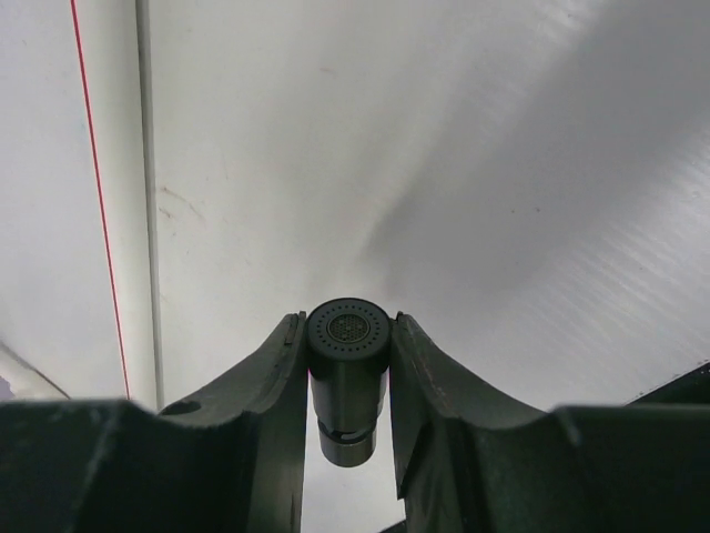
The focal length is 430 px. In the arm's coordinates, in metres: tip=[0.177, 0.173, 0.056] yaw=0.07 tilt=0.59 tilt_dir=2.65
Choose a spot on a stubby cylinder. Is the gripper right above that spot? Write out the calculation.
Stubby cylinder: pixel (348, 328)
Where the gripper would land: (408, 259)
Offset right in the image ≈ 0.008 m, after correcting for the viewing angle (in raw pixels, the point is left of the landing spot)
Offset up in the image ≈ 0.012 m, after correcting for the viewing angle (in raw pixels, the point is below the landing spot)
Image right, in the arm's axes = (cos(yaw), sin(yaw)) = (cos(0.07), sin(0.07)) = (0.998, 0.070)
Image up, in the arm's axes = (-sin(yaw), cos(yaw)) = (-0.070, 0.998)
Move = offset right × image right + offset up × image up = 0.008 × (0.998, 0.070) + 0.012 × (-0.070, 0.998) = (0.007, 0.013) m
New position = tip + move = (0.177, 0.173) + (0.007, 0.013) = (0.184, 0.186) m
Distance to move = √(0.007² + 0.013²) = 0.015 m
Lined up (within 0.02 m)? 0.015 < 0.02, so yes
